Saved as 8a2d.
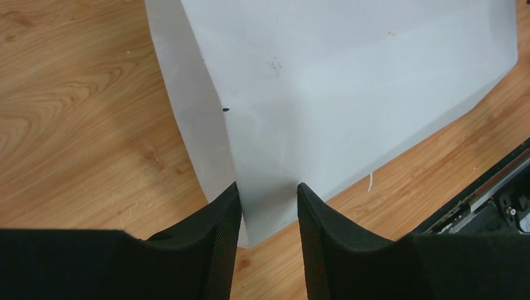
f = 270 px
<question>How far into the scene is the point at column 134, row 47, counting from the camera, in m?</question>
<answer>0.289</answer>
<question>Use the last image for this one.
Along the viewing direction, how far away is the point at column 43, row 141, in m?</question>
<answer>0.270</answer>
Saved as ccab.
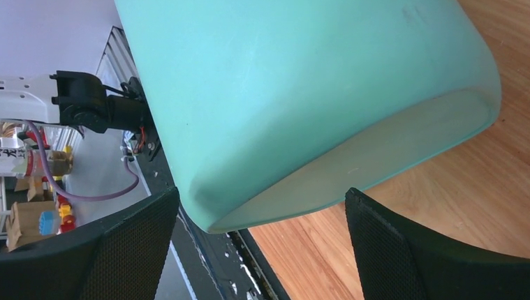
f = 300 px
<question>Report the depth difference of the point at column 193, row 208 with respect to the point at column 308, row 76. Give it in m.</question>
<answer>0.042</answer>
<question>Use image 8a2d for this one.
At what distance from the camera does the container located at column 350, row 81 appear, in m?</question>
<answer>0.142</answer>
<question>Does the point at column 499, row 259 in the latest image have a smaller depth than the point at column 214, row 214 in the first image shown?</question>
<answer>Yes</answer>
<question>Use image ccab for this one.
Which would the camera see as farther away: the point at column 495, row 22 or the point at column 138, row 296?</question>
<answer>point at column 495, row 22</answer>
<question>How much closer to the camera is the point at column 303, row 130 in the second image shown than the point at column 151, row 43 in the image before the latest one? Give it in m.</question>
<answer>0.178</answer>
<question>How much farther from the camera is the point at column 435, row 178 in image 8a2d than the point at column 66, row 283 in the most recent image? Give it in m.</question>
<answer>0.348</answer>
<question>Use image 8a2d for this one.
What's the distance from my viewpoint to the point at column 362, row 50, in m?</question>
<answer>0.144</answer>
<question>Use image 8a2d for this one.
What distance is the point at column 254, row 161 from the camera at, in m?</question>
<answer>0.125</answer>
